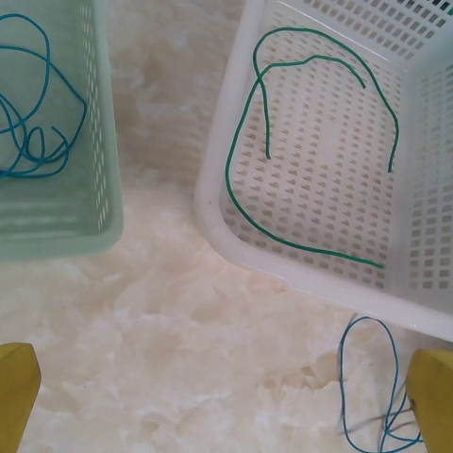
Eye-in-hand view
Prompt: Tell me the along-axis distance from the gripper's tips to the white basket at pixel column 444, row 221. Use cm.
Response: About 23.7 centimetres

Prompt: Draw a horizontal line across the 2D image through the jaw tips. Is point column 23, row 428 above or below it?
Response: Below

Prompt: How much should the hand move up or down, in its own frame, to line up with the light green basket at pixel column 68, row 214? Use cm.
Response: Down: 3.7 centimetres

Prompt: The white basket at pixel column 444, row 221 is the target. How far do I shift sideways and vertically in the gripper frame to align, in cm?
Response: Right: 20.1 centimetres / down: 6.8 centimetres

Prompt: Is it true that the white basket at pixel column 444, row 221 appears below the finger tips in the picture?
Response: No

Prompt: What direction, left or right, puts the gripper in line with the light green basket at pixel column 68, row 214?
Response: Left

